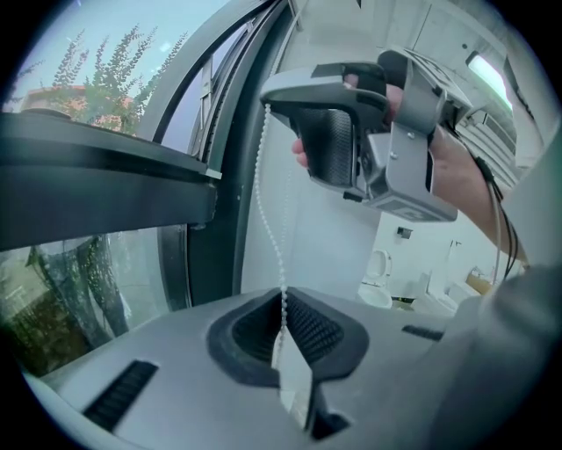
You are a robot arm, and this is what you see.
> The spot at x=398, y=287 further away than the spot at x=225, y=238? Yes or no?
Yes.
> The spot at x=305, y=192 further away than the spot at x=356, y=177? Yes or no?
Yes.
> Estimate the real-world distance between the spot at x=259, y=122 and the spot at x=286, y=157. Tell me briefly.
Roughly 83 mm in a straight line.
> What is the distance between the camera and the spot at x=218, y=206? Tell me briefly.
Estimated at 224 mm.
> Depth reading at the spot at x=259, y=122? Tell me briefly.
202 mm, roughly.
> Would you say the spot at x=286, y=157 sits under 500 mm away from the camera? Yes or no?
Yes.
